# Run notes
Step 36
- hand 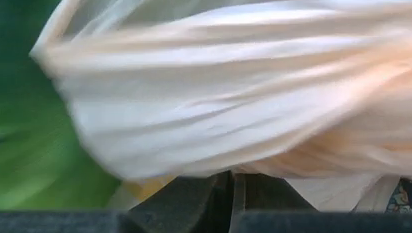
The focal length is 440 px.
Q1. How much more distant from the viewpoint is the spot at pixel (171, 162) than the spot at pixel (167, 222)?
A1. approx. 2.7 centimeters

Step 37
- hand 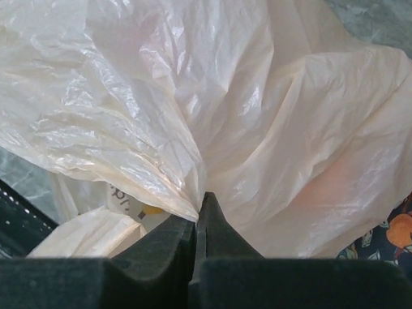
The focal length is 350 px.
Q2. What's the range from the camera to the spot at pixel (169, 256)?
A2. approx. 7.6 centimeters

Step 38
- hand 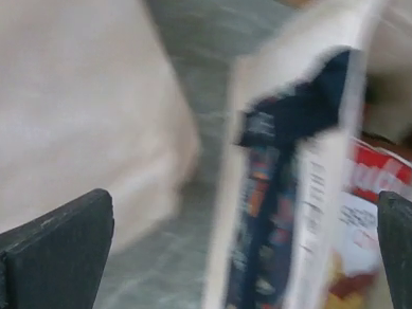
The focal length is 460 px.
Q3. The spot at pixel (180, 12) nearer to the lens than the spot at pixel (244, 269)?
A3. no

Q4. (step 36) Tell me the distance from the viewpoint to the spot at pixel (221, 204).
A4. approx. 8.4 centimeters

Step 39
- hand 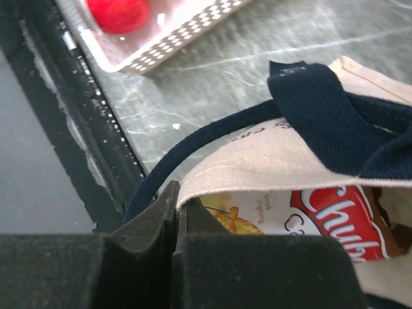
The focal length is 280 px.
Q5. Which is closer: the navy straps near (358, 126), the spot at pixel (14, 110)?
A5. the navy straps near (358, 126)

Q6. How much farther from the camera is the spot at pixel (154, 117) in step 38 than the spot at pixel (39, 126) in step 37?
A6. 20.5 centimeters

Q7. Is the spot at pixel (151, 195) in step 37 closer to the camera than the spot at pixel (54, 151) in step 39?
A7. yes

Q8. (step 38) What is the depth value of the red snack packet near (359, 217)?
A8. approx. 38.1 centimeters

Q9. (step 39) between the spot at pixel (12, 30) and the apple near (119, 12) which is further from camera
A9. the spot at pixel (12, 30)

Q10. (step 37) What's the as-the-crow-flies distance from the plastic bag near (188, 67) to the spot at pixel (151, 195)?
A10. approx. 5.0 centimeters

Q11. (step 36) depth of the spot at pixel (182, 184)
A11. approx. 9.6 centimeters

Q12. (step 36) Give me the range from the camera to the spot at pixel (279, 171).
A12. approx. 10.0 centimeters

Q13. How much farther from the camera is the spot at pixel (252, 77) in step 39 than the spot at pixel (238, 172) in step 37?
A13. 24.0 centimeters

